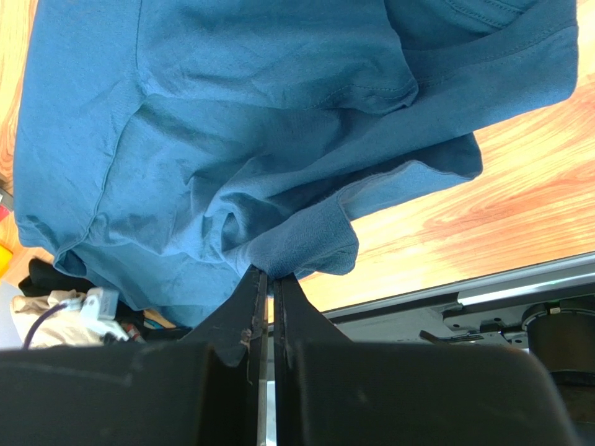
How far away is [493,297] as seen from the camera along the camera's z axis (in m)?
0.376

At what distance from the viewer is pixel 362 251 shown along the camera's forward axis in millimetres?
378

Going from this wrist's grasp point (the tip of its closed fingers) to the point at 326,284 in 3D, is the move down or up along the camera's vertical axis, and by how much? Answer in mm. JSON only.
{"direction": "down", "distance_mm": 50}

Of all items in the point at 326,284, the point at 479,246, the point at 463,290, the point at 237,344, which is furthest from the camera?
the point at 326,284

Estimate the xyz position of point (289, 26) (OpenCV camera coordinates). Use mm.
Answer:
(-4, -105, 211)

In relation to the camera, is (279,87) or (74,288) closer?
(279,87)

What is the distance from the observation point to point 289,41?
0.214 m

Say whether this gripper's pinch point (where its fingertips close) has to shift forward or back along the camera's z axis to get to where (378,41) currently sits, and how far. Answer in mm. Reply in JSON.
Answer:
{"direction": "forward", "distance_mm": 52}

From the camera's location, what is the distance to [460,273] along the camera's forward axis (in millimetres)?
362

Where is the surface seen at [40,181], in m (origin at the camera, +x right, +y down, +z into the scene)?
(-0.271, -0.043, 0.403)

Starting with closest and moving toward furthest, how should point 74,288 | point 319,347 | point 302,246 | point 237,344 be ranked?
point 319,347, point 237,344, point 302,246, point 74,288

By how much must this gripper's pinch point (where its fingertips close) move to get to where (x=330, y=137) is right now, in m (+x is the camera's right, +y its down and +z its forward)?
(0.030, -0.070, 0.101)

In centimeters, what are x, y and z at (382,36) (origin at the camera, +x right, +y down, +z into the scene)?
(4.2, -9.3, 20.0)

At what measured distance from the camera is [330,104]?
246 millimetres

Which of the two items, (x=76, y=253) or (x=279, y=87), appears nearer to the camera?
(x=279, y=87)

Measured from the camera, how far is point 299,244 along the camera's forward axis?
0.139 metres

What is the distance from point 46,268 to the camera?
624 mm

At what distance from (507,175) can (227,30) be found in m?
0.202

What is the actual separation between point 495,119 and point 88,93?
0.923ft

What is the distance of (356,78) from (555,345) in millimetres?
253

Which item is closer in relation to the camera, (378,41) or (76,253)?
(378,41)

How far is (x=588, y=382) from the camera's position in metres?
0.280

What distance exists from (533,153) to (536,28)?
0.292 ft

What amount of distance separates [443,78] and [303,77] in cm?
7.6

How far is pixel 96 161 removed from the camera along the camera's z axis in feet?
1.178

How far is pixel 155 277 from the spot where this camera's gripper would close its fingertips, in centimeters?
42.0

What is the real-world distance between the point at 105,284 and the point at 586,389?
1.820 feet
